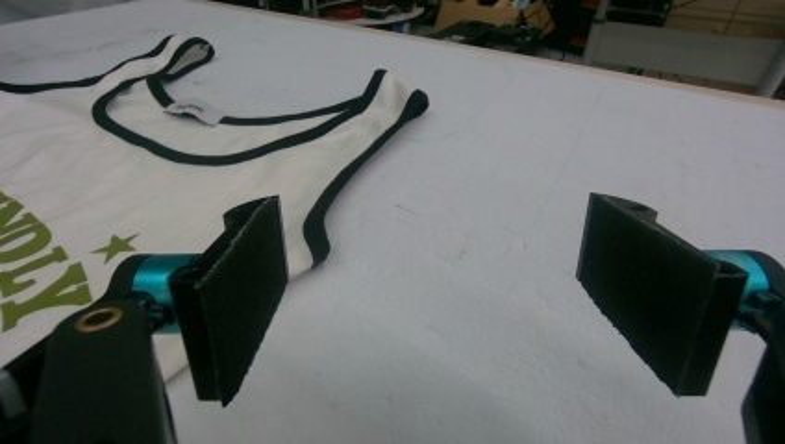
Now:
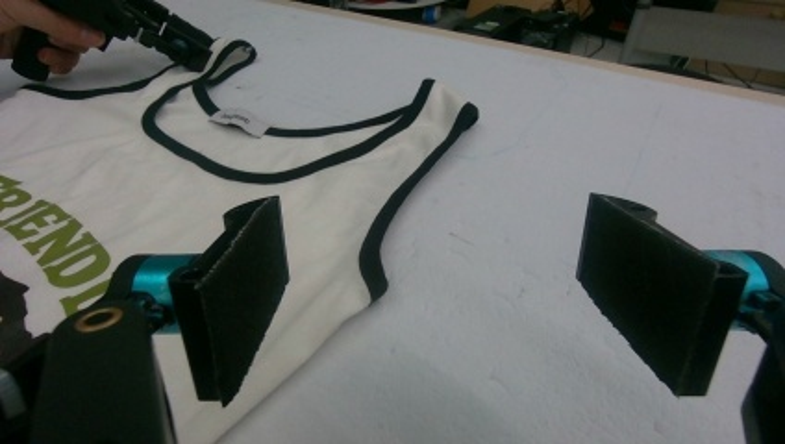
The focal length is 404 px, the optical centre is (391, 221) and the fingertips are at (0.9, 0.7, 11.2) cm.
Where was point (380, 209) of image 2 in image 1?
[328, 185]
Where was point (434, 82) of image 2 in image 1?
[385, 72]
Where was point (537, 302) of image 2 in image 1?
[476, 261]
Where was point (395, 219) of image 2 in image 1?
[341, 193]
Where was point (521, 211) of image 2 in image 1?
[465, 185]
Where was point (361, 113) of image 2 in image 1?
[316, 103]
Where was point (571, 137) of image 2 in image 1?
[516, 122]
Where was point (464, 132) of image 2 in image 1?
[415, 119]
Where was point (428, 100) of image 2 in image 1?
[380, 89]
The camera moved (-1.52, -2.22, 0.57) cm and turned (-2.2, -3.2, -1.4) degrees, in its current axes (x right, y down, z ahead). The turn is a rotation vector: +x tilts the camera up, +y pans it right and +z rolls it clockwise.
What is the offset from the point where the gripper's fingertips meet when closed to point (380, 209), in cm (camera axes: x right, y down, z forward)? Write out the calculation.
In image 1: (328, 185)
Lens distortion: small
Corrected for the turn = (328, 185) rotated by (2.2, 3.2, 1.4) degrees = (352, 168)
Shift in y = 168 - 209 = -41 px
Pixels from centre = 168 - 221 = -53 px
Depth = (focal length * move down - pixels from centre * move ahead) / shift = (404 * (-2.22) - (-53) * 0.57) / (-41) = (-896.88 - (-30.21)) / (-41) = -866.67 / (-41) = 21.1 cm
Right of the camera = (x - centre x) * depth / focal length = (380 - 391) * 21.1 / 404 = -0.6 cm
Down from the camera = (y - centre y) * depth / focal length = (209 - 221) * 21.1 / 404 = -0.6 cm
From the fingertips = (right, down, depth) - fingertips = (-0.6, -0.6, 21.1) - (0.9, 0.7, 11.2) = (-1.5, -1.3, 9.9) cm
Would the fingertips close on that exact spot? no
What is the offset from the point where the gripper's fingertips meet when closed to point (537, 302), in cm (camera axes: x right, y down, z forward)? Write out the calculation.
In image 1: (476, 261)
Lens distortion: small
Corrected for the turn = (476, 261) rotated by (2.2, 3.2, 1.4) degrees = (499, 248)
Shift in y = 248 - 302 = -54 px
Pixels from centre = 248 - 221 = 27 px
Depth = (focal length * move down - pixels from centre * move ahead) / shift = (404 * (-2.22) - 27 * 0.57) / (-54) = (-896.88 - 15.39) / (-54) = -912.27 / (-54) = 16.9 cm
Right of the camera = (x - centre x) * depth / focal length = (537 - 391) * 16.9 / 404 = 6.1 cm
Down from the camera = (y - centre y) * depth / focal length = (302 - 221) * 16.9 / 404 = 3.4 cm
From the fingertips = (right, down, depth) - fingertips = (6.1, 3.4, 16.9) - (0.9, 0.7, 11.2) = (5.2, 2.7, 5.7) cm
Would the fingertips close on that exact spot? no
